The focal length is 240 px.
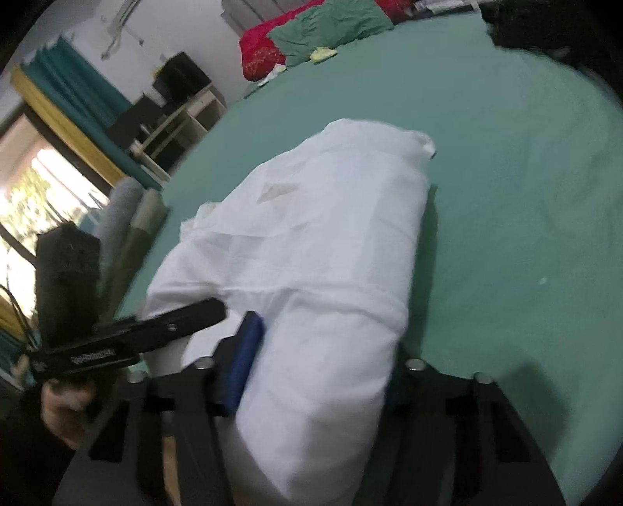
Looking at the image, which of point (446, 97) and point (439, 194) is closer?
point (439, 194)

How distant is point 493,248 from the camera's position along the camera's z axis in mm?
84

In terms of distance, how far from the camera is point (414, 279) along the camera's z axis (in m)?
0.102

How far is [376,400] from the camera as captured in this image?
0.076 meters

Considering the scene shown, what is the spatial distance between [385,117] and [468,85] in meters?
0.103

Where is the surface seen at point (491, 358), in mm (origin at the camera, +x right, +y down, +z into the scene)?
(67, 36, 64)

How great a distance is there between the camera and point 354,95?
0.851 feet

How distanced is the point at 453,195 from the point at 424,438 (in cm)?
11.6

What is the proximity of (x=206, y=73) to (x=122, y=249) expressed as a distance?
6.446 ft

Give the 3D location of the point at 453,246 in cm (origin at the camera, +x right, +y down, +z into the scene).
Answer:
(6.7, -0.6, 9.8)

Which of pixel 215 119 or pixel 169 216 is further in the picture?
pixel 215 119

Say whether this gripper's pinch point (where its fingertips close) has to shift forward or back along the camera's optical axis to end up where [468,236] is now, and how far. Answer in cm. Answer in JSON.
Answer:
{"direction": "back", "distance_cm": 3.4}

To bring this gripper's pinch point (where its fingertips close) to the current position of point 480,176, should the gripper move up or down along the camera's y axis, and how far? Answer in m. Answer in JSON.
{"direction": "up", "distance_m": 0.084}

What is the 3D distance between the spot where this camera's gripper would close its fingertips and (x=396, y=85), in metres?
0.288

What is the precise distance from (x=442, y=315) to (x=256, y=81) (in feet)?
5.226

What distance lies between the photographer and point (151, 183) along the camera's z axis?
4.475 feet

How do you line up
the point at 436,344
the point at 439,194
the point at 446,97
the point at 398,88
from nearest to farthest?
the point at 436,344, the point at 439,194, the point at 446,97, the point at 398,88

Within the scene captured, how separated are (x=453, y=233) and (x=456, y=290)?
0.031 metres

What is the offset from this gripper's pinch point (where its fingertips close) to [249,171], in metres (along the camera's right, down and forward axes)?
(-0.079, -0.152, 0.165)

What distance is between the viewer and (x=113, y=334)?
120 mm

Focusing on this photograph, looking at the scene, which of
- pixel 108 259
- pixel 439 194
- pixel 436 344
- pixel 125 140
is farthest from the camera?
pixel 125 140

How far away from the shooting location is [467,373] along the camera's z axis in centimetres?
6.8

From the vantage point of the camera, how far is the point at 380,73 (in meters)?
0.273

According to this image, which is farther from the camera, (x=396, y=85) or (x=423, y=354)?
(x=396, y=85)

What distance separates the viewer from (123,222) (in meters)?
0.402

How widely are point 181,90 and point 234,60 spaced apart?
1.609 feet

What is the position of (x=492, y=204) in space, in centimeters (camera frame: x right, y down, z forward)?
(9.4, -2.9, 9.4)
